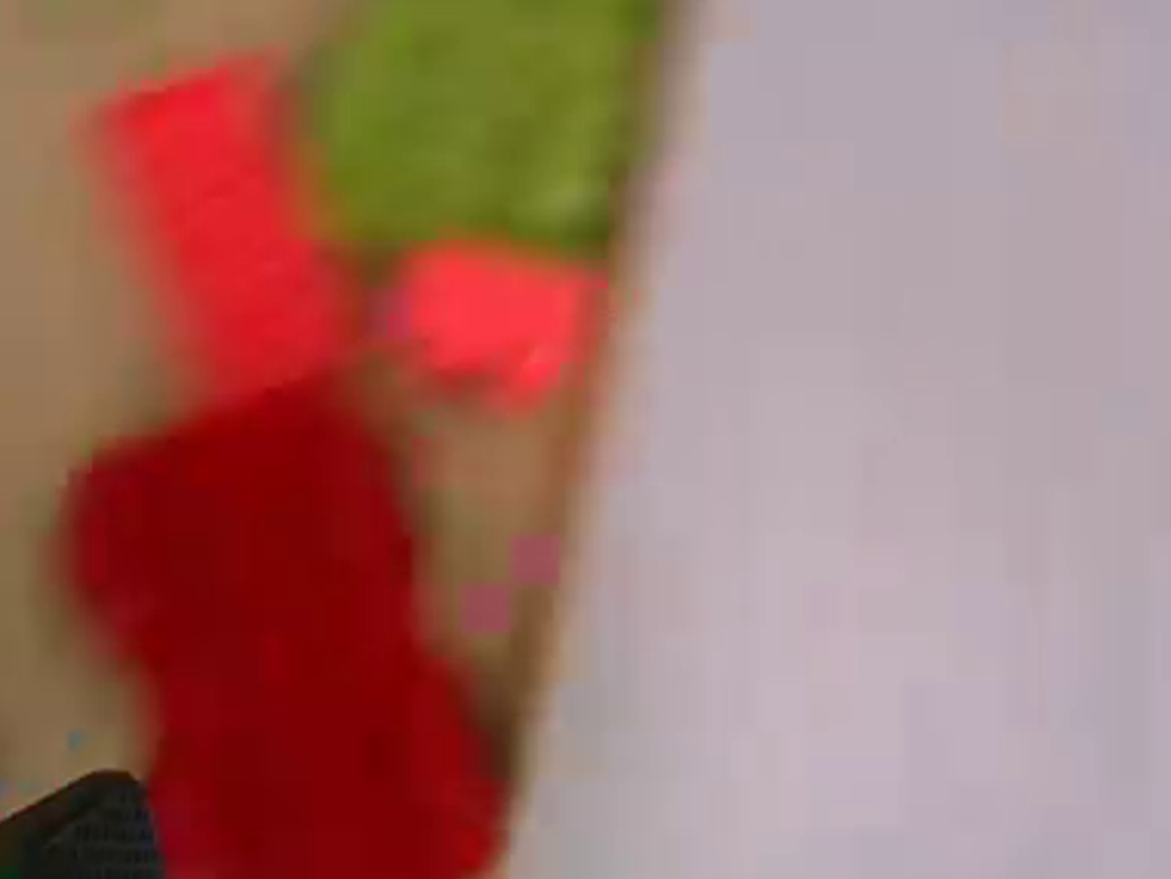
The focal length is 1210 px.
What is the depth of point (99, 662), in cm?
23.1
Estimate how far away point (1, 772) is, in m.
0.227
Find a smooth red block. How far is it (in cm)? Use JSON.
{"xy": [238, 548], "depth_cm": 22.0}
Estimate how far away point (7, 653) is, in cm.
23.0
